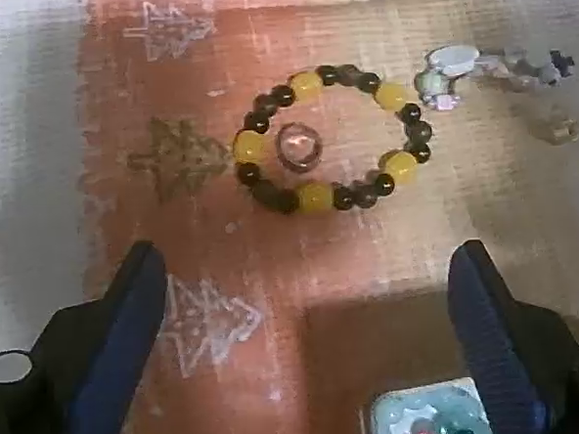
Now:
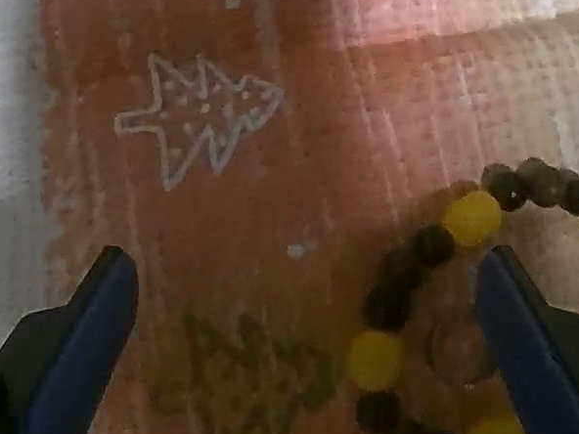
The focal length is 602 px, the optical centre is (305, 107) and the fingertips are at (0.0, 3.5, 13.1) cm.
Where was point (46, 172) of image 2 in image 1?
[80, 53]
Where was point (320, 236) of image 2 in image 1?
[226, 88]
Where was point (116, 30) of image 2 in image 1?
out of view
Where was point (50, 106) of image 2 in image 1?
[86, 22]
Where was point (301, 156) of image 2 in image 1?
[219, 53]
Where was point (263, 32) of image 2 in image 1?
out of view
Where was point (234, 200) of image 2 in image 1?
[183, 69]
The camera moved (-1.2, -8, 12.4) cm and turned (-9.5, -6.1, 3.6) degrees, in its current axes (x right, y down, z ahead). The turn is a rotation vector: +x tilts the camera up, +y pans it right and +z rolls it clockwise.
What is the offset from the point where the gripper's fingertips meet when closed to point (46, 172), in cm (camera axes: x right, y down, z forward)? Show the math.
Same point in image 1: (80, 53)
Lens distortion: large, but it has little effect on this depth
Corrected for the turn = (80, 53) rotated by (9.5, 6.1, -3.6) degrees = (140, -34)
Parallax in y = -34 - 172 = -206 px
Pixels from centre = -34 - 107 = -141 px
Depth = (focal length · move down - pixels from centre · move ahead) / parallax = (602 · (-8) - (-141) · 12.4) / (-206) = (-4816 - (-1748.4)) / (-206) = -3067.6 / (-206) = 14.9 cm
Right of the camera ≈ -6.9 cm
Down from the camera ≈ 1.7 cm
From the fingertips = (right, down, depth) - fingertips = (-6.9, 1.7, 14.9) - (0.0, 3.5, 13.1) = (-6.9, -1.8, 1.8) cm
Between the fingers? no
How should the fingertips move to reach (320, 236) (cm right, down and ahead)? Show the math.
Same point in image 1: (226, 88)
Lens distortion: small
Corrected for the turn = (226, 88) rotated by (9.5, 6.1, -3.6) degrees = (286, -10)
Parallax in y = -10 - 236 = -246 px
Pixels from centre = -10 - 107 = -117 px
Depth = (focal length · move down - pixels from centre · move ahead) / parallax = (602 · (-8) - (-117) · 12.4) / (-246) = (-4816 - (-1450.8)) / (-246) = -3365.2 / (-246) = 13.7 cm
Right of the camera = (x - centre x) · depth / focal length = (320 - 305) · 13.7 / 602 = 0.3 cm
Down from the camera = (y - centre y) · depth / focal length = (236 - 107) · 13.7 / 602 = 2.9 cm
From the fingertips = (right, down, depth) - fingertips = (0.3, 2.9, 13.7) - (0.0, 3.5, 13.1) = (0.3, -0.6, 0.6) cm
Between the fingers? maybe
